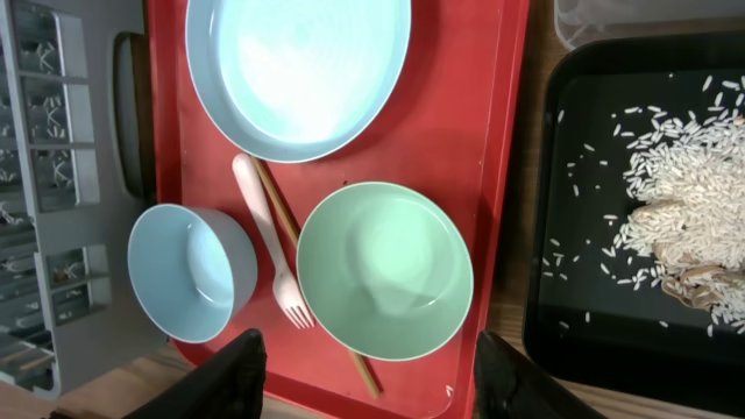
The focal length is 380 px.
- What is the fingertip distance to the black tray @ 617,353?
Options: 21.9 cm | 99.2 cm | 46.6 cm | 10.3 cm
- 21.9 cm
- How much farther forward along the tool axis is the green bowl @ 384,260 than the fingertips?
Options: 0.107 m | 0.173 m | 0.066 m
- 0.173 m
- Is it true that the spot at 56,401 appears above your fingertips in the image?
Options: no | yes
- no
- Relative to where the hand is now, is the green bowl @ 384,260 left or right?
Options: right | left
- right
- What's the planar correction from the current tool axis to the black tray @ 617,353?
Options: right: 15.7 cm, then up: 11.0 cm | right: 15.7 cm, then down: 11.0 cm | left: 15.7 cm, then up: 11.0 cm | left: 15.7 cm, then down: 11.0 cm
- right: 15.7 cm, then down: 11.0 cm
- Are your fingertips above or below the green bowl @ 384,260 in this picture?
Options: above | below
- below
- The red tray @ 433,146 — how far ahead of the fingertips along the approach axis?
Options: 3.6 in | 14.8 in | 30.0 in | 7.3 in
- 7.3 in
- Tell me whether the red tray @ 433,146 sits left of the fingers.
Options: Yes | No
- No
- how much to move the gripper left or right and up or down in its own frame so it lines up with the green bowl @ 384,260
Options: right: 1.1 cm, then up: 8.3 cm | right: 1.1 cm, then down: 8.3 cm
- right: 1.1 cm, then down: 8.3 cm
